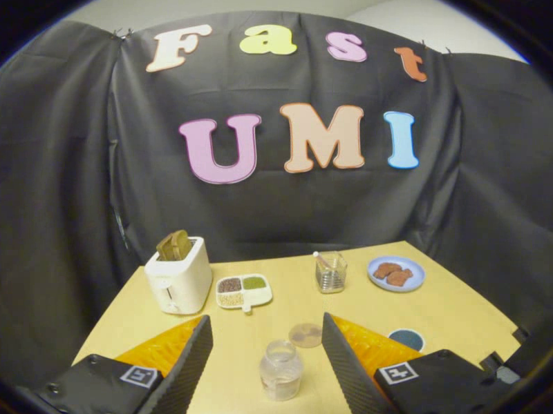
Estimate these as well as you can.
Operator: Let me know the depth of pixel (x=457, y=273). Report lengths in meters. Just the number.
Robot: 0.932
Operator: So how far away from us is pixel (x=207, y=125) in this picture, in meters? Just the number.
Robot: 0.771
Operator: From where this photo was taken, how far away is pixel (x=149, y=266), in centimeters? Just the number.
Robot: 46.6
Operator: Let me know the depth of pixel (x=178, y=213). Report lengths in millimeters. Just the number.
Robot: 837
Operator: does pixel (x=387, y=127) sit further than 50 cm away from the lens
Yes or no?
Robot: yes
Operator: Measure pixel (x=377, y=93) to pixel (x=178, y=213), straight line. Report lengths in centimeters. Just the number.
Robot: 103.1
